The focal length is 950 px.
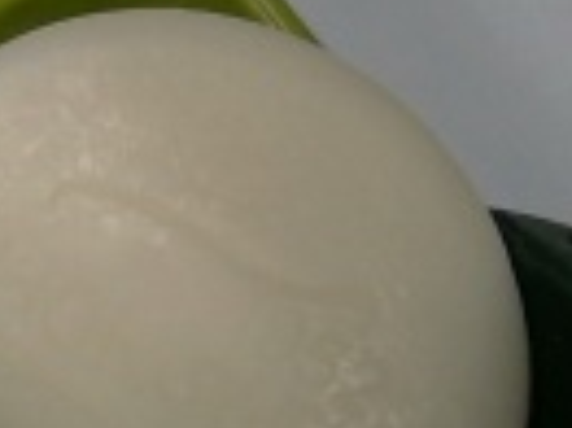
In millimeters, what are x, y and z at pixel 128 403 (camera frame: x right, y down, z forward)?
(-12, 14, 70)

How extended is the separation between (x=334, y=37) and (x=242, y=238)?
0.125 meters

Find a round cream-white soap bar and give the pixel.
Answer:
[176, 355]

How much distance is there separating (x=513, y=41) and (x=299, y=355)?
13.9cm

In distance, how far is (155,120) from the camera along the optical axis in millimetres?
76

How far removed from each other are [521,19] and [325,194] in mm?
134

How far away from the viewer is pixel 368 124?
8.4 cm

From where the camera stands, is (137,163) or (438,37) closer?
(137,163)

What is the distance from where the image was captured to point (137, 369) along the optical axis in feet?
0.230

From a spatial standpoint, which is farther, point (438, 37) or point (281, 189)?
point (438, 37)

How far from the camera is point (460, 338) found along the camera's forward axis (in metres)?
0.082

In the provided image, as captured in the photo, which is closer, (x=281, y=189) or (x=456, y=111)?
(x=281, y=189)

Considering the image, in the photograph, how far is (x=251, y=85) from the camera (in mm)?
80

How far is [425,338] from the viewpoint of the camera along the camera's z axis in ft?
0.260

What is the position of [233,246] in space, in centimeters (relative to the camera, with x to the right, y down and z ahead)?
(-0.4, 0.2, 7.3)

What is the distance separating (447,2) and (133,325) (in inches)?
5.64

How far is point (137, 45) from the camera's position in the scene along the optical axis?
0.079 m

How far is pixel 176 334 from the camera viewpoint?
0.071m
